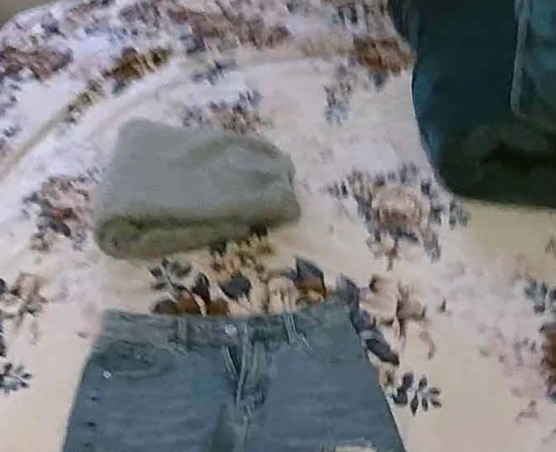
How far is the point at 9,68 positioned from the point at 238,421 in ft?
4.04

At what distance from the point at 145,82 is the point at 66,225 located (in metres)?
0.43

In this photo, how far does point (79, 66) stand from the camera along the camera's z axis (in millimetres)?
1198

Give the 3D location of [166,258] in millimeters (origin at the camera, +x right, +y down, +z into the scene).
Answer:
(-173, 47, 771)

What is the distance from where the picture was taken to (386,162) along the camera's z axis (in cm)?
89.5

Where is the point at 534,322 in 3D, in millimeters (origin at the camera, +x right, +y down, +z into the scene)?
(382, 128, 674)

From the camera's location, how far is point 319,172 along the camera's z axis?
88.8 centimetres

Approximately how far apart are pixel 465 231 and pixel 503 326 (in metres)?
0.18

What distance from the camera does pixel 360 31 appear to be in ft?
3.88

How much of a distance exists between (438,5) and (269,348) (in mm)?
713

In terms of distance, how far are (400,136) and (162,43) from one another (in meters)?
0.66

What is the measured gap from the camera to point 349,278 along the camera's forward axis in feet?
2.43

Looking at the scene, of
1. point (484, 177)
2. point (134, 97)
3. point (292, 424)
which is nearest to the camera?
point (292, 424)

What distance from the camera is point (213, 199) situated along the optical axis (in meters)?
0.76

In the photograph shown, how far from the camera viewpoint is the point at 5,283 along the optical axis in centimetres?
76.3

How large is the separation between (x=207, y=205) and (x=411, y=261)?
31.8cm

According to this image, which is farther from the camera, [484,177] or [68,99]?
[68,99]

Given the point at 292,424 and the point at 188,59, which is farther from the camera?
the point at 188,59

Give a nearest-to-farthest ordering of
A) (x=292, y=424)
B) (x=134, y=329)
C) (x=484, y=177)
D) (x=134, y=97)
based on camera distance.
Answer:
(x=292, y=424) → (x=134, y=329) → (x=484, y=177) → (x=134, y=97)

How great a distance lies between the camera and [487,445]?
0.56m

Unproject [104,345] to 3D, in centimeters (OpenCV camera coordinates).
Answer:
(-24.6, 16.0, 66.8)

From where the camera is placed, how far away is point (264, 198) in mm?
781

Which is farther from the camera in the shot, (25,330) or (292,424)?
(25,330)
